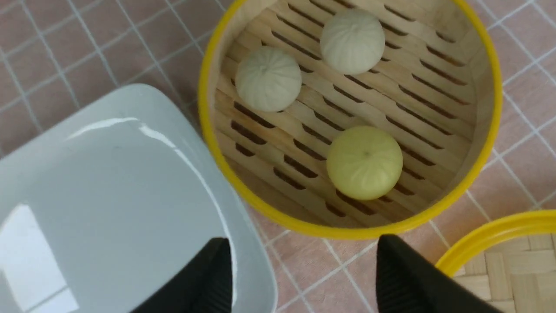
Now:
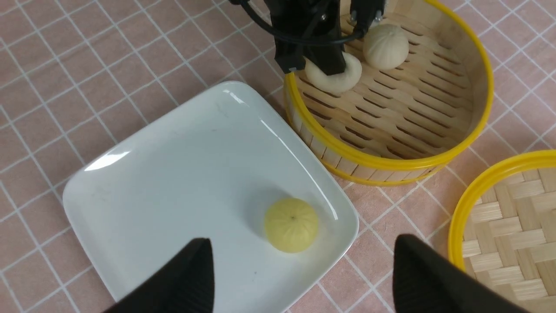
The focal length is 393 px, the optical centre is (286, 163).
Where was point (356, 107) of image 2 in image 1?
[303, 126]
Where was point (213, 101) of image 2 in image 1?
[118, 110]
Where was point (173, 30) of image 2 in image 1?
[89, 6]
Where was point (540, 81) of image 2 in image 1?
out of view
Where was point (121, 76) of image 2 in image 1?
[20, 69]
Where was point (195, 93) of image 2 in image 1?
[104, 94]
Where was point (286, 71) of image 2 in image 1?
moved
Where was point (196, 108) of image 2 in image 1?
[96, 118]
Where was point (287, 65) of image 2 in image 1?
moved
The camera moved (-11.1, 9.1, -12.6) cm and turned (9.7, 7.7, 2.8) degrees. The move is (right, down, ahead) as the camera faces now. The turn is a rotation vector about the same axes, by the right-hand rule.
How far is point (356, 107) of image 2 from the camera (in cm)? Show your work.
Match in image 1: (303, 126)
Lens distortion: small
Corrected for the turn = (303, 126) rotated by (-9.7, -7.7, -2.8) degrees = (250, 193)
Shift in x = 250 - 356 = -106 px
Pixels from centre = 250 - 286 = -36 px
Depth = (focal length * move right - pixels from centre * move ahead) / shift = (393 * (-11.1) - (-36) * (-12.6)) / (-106) = (-4362.3 - 453.6) / (-106) = -4815.9 / (-106) = 45.4 cm
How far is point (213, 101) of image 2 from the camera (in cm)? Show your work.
Match in image 1: (118, 110)
Lens distortion: small
Corrected for the turn = (118, 110) rotated by (-9.7, -7.7, -2.8) degrees = (52, 186)
Shift in x = 52 - 213 = -161 px
Pixels from centre = 52 - 286 = -234 px
Depth = (focal length * move right - pixels from centre * move ahead) / shift = (393 * (-11.1) - (-234) * (-12.6)) / (-161) = (-4362.3 - 2948.4) / (-161) = -7310.7 / (-161) = 45.4 cm
